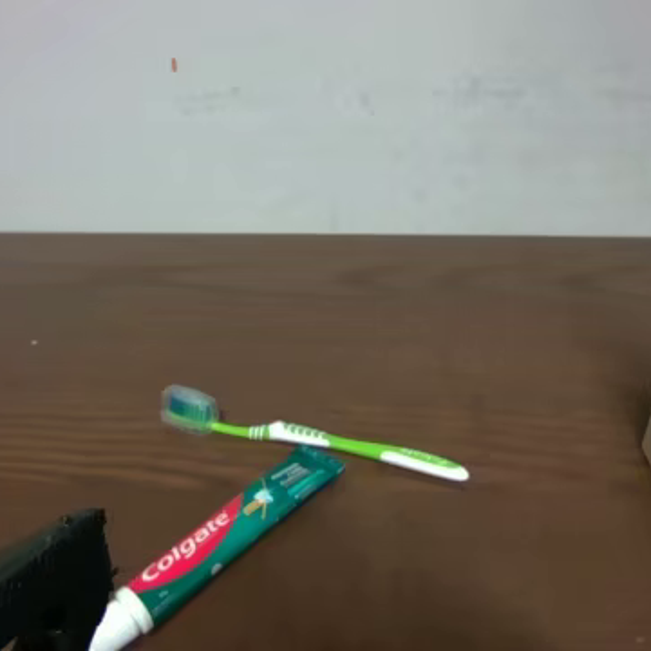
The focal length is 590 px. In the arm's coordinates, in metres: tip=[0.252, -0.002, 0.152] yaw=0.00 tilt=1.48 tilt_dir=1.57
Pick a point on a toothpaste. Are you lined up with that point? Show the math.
Toothpaste: pixel (143, 604)
Going straight down, the gripper lands: below the picture
Offset right in the picture: about -0.096 m
Offset up in the picture: about 0.085 m
Picture right, in the arm's axes = (cos(yaw), sin(yaw)) = (cos(0.00), sin(0.00)) = (1.000, 0.000)
Picture up, in the arm's axes = (-sin(yaw), cos(yaw)) = (0.000, 1.000)
Move = offset right * picture right + offset up * picture up = -0.096 * (1.000, 0.000) + 0.085 * (0.000, 1.000) = (-0.096, 0.085) m
Target = tip + move = (0.252, -0.002) + (-0.096, 0.085) = (0.156, 0.083) m
Length of the move = sqrt((-0.096)^2 + 0.085^2) = 0.128 m
Lined up (within 0.02 m)? 0.128 >= 0.02, so no
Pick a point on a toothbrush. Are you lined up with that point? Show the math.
Toothbrush: pixel (187, 405)
Going straight down, the gripper lands: below the picture
Offset right in the picture: about -0.114 m
Offset up in the picture: about 0.215 m
Picture right, in the arm's axes = (cos(yaw), sin(yaw)) = (cos(0.00), sin(0.00)) = (1.000, 0.000)
Picture up, in the arm's axes = (-sin(yaw), cos(yaw)) = (0.000, 1.000)
Move = offset right * picture right + offset up * picture up = -0.114 * (1.000, 0.000) + 0.215 * (0.000, 1.000) = (-0.114, 0.215) m
Target = tip + move = (0.252, -0.002) + (-0.114, 0.215) = (0.138, 0.213) m
Length of the move = sqrt((-0.114)^2 + 0.215^2) = 0.243 m
Lined up (within 0.02 m)? 0.243 >= 0.02, so no
